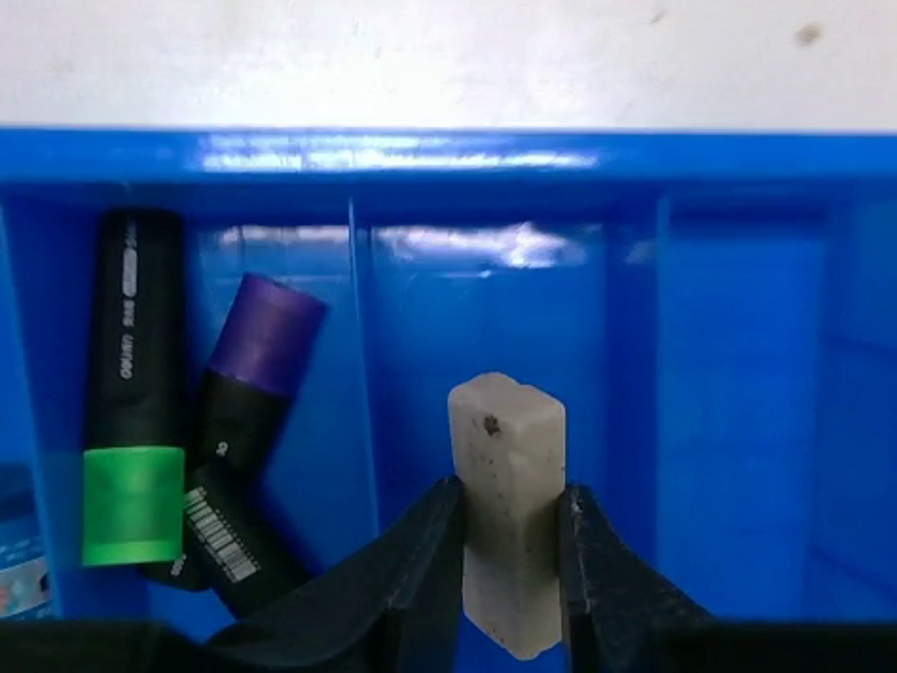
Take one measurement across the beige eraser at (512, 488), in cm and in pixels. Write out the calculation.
True size ~ 5.7 cm
Edges: (503, 374), (527, 657)
Size in the image = sqrt((527 - 503)**2 + (657 - 374)**2) = 284 px
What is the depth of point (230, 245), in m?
0.235
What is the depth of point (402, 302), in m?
0.248
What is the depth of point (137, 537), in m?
0.206
